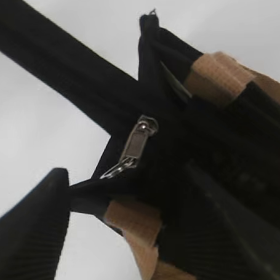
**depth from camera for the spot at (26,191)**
33.1 centimeters

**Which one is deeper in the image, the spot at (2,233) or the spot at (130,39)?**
The spot at (130,39)

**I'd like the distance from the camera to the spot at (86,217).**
32.2 centimeters

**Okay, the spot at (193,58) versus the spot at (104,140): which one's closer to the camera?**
The spot at (193,58)

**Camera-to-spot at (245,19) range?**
32.1 centimeters

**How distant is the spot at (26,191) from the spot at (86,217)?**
7.3 centimeters

